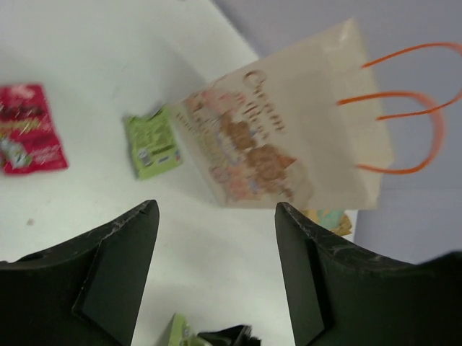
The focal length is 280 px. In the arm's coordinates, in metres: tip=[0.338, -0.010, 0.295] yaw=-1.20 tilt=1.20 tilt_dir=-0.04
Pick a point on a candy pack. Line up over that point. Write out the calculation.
Candy pack: pixel (31, 147)
Where the gripper would land: (60, 212)
Gap right in the picture ≈ -0.039 m
Gap up in the picture ≈ 0.074 m
Picture right, in the arm's axes = (cos(yaw), sin(yaw)) = (cos(-1.20), sin(-1.20)) = (0.362, -0.932)
Picture up, in the arm's axes = (-sin(yaw), cos(yaw)) = (0.932, 0.362)
Move = gap right × picture right + gap up × picture up = -0.039 × (0.362, -0.932) + 0.074 × (0.932, 0.362) = (0.055, 0.063) m
Target = tip + move = (0.338, -0.010) + (0.055, 0.063) = (0.393, 0.053) m
Length of the move = √(0.055² + 0.063²) = 0.084 m
Lined up already (within 0.02 m)? 0.084 ≥ 0.02, so no
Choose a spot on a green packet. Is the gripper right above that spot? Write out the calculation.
Green packet: pixel (154, 149)
Where the gripper would land: (60, 212)
Gap right in the picture ≈ 0.122 m
Gap up in the picture ≈ 0.098 m
Picture right, in the arm's axes = (cos(yaw), sin(yaw)) = (cos(-1.20), sin(-1.20)) = (0.362, -0.932)
Picture up, in the arm's axes = (-sin(yaw), cos(yaw)) = (0.932, 0.362)
Move = gap right × picture right + gap up × picture up = 0.122 × (0.362, -0.932) + 0.098 × (0.932, 0.362) = (0.136, -0.078) m
Target = tip + move = (0.338, -0.010) + (0.136, -0.078) = (0.474, -0.088) m
Length of the move = √(0.136² + (-0.078)²) = 0.157 m
Lined up (within 0.02 m)? 0.157 ≥ 0.02, so no
